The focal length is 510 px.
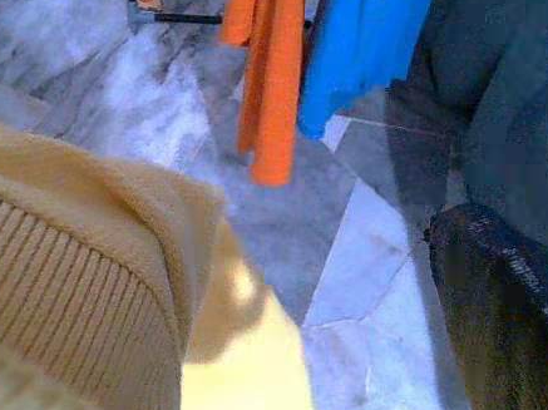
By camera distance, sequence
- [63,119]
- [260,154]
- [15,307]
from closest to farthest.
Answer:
[15,307] < [260,154] < [63,119]

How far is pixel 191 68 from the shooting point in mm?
1055

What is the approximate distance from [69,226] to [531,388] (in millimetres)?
69

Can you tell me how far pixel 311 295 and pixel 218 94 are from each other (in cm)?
45.2

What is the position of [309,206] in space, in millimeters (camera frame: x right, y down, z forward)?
(64, 3, 921)

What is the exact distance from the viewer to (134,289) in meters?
0.082

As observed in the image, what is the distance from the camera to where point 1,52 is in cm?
102.3

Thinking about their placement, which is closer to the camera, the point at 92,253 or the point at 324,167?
the point at 92,253

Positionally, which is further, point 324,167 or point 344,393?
point 324,167

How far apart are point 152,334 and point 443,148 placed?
3.397 feet

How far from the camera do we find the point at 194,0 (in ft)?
3.850

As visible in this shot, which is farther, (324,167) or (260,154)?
(324,167)

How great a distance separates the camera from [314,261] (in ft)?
2.862

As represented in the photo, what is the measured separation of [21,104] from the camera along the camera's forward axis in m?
0.960

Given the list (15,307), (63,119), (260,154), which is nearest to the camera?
(15,307)

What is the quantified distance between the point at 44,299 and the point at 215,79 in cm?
101.6

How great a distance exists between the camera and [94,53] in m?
1.050

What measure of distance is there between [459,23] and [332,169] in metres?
0.367

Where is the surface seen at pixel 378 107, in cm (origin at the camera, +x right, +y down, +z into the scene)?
(22.3, -20.9, 107.9)

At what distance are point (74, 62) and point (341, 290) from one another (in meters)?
0.709

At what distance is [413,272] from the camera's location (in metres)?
0.888

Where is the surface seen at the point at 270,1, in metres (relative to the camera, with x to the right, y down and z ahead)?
(-0.004, -0.233, 0.576)

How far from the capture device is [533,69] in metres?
0.728
